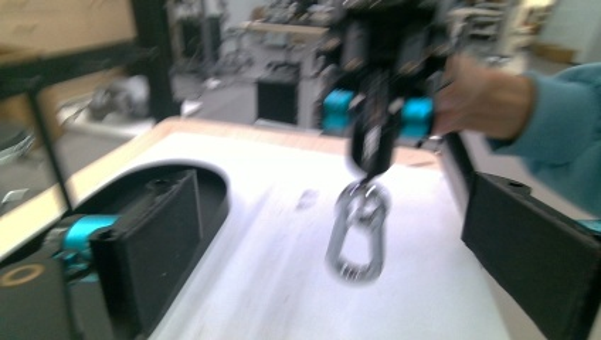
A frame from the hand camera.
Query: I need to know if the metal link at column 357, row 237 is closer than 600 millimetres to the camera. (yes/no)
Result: Yes.
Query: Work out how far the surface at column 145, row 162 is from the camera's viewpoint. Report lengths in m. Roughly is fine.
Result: Estimated at 0.50 metres.
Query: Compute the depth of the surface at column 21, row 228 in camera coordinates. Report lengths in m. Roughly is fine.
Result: Depth: 0.38 metres.
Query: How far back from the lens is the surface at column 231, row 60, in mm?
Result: 3805 millimetres or so.
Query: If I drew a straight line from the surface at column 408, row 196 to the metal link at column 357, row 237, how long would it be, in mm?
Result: Close to 131 millimetres.
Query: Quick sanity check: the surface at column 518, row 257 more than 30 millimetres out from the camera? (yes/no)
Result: Yes.
